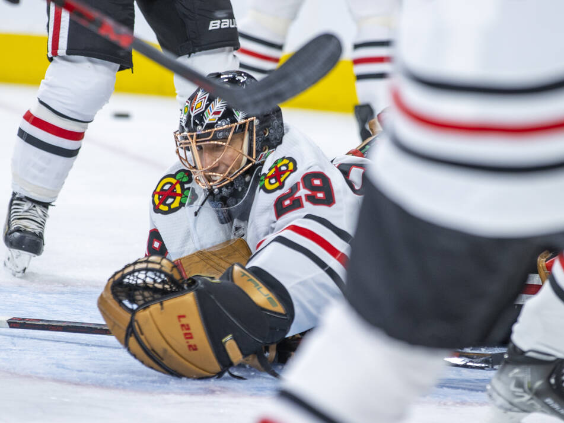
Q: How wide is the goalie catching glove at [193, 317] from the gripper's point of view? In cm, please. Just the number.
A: 20.7
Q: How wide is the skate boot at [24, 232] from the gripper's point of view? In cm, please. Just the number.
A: 10.7
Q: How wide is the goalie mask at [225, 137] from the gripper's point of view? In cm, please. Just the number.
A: 22.4
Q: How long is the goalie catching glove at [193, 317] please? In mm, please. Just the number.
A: 396
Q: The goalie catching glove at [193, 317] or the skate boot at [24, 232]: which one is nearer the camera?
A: goalie catching glove
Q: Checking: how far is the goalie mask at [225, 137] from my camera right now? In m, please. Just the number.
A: 3.190
